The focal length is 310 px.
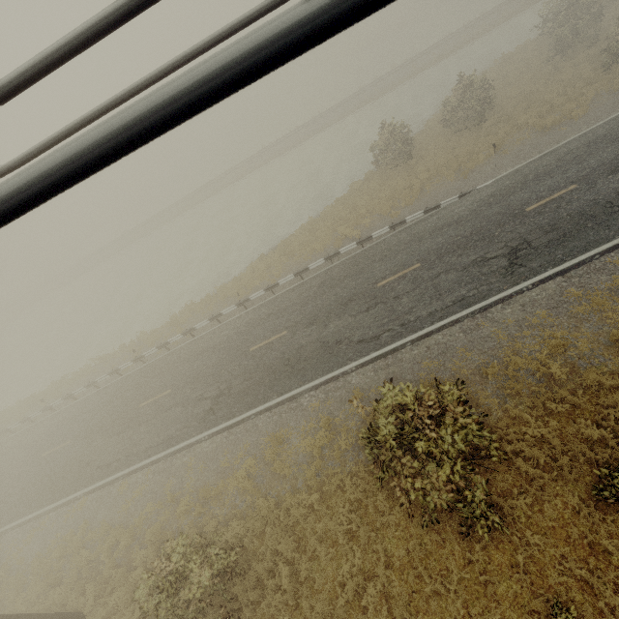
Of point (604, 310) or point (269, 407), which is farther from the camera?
point (269, 407)

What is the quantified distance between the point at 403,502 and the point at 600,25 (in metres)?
35.0

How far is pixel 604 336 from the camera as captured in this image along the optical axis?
378 inches

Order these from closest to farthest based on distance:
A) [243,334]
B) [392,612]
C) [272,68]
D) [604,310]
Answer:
[272,68] → [392,612] → [604,310] → [243,334]

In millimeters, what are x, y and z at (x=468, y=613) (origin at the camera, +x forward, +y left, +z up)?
(7262, -3733, -7137)

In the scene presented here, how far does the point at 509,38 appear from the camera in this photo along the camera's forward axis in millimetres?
31328

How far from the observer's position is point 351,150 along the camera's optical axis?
30.9 m

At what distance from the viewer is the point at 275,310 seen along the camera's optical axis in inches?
700

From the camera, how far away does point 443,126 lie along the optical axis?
2288 cm

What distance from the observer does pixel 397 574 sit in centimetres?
828

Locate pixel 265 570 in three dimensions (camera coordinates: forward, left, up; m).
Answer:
(9.59, 1.36, -8.08)

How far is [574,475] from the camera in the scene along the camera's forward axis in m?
7.46

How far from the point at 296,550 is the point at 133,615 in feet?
20.9

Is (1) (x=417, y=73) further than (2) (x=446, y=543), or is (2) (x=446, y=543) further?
(1) (x=417, y=73)

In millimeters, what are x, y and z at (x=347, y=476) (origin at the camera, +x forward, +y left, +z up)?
(10406, -1285, -5610)

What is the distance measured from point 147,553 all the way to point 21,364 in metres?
34.0

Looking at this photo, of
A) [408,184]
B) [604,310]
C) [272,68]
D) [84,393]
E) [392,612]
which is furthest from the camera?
[84,393]

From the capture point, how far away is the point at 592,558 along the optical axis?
6969 millimetres

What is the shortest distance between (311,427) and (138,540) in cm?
824

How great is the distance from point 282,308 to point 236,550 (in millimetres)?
11012

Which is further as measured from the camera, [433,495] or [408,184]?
[408,184]

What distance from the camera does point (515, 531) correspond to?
7602 mm
